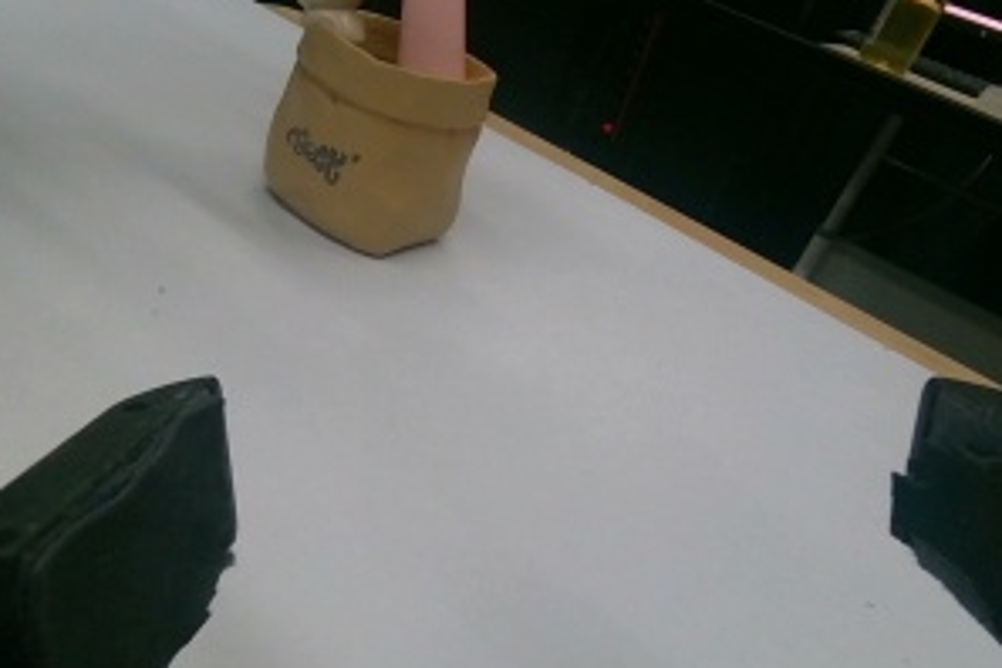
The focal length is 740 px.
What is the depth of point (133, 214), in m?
0.273
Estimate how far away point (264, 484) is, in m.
0.187
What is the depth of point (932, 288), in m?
1.547
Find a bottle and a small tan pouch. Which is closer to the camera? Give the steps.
Bottle: at (895, 28), depth ≈ 110.6 cm
Small tan pouch: at (372, 129), depth ≈ 27.2 cm
Depths: 27.2 < 110.6
Answer: small tan pouch
